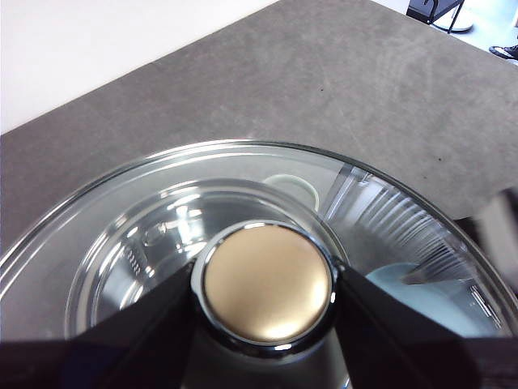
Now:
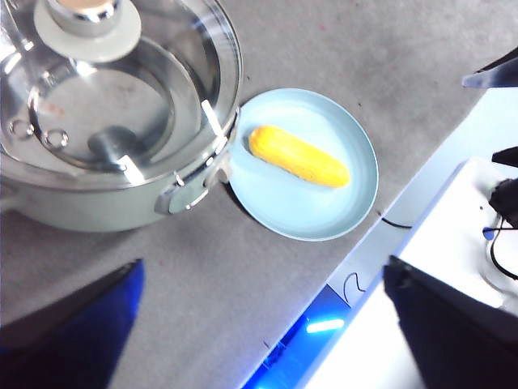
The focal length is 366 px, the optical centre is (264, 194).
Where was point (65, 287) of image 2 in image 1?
out of view
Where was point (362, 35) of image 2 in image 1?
[453, 189]
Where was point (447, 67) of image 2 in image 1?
out of view
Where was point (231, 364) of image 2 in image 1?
out of view
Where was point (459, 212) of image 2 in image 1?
out of view
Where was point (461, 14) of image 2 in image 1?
out of view
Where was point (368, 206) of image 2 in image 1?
out of view
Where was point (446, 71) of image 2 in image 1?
out of view
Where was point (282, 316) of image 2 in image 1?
out of view
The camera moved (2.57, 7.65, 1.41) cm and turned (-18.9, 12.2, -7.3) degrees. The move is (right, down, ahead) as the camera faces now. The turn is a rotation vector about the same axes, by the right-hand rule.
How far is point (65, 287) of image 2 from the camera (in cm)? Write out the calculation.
In image 1: out of view, so can't triangulate
Estimated depth ≈ 35.4 cm
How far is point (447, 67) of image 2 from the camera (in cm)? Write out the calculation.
In image 1: out of view, so can't triangulate
Estimated depth ≈ 59.9 cm
